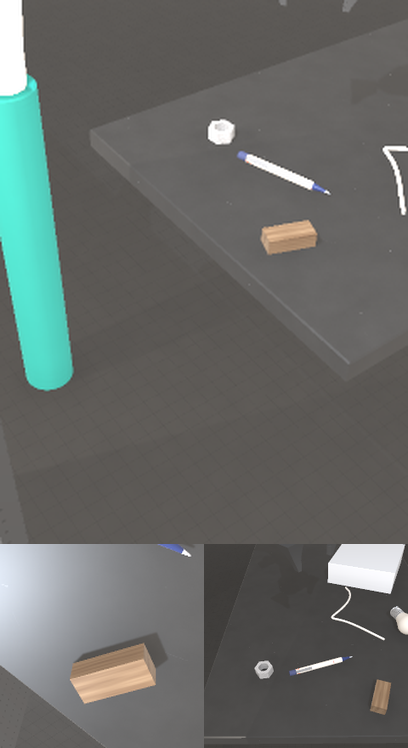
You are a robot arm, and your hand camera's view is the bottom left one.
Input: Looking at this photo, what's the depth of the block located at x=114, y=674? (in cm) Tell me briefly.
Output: From the lens, the block located at x=114, y=674 is about 37.0 cm away.
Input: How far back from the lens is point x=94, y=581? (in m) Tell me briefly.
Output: Measured from the camera, point x=94, y=581 is 0.347 m away.
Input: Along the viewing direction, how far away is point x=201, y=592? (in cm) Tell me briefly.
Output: From the lens, point x=201, y=592 is about 34.5 cm away.
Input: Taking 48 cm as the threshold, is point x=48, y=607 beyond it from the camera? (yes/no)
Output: no
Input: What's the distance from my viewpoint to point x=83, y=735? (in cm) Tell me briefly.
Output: Relative to the camera, point x=83, y=735 sits at a depth of 132.7 cm.
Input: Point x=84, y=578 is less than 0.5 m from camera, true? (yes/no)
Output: yes
